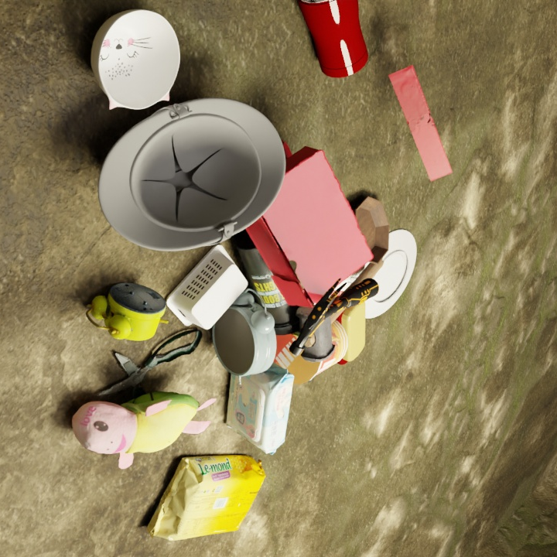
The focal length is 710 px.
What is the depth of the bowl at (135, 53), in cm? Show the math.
Edges: (135, 9), (135, 110)
Physical size across the view: about 12.1 cm
Size in the image = 110 - 9 = 101 px
Depth = focal length * physical size / size in the image = 710 * 12.1 / 101 = 85.1 cm
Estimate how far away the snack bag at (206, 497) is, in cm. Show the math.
Edges: (148, 531), (260, 462)
Physical size across the view: about 25.3 cm
Size in the image = sqrt((260 - 148)^2 + (531 - 462)^2) = 132 px
Depth = focal length * physical size / size in the image = 710 * 25.3 / 132 = 136.1 cm
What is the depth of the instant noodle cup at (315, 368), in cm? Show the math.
Edges: (275, 364), (345, 330)
Physical size across the view: about 14.6 cm
Size in the image = sqrt((345 - 275)^2 + (364 - 330)^2) = 78 px
Depth = focal length * physical size / size in the image = 710 * 14.6 / 78 = 132.9 cm
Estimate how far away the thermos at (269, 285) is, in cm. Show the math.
Edges: (245, 235), (296, 333)
Physical size across the view: about 18.6 cm
Size in the image = sqrt((296 - 245)^2 + (333 - 235)^2) = 110 px
Depth = focal length * physical size / size in the image = 710 * 18.6 / 110 = 120.1 cm
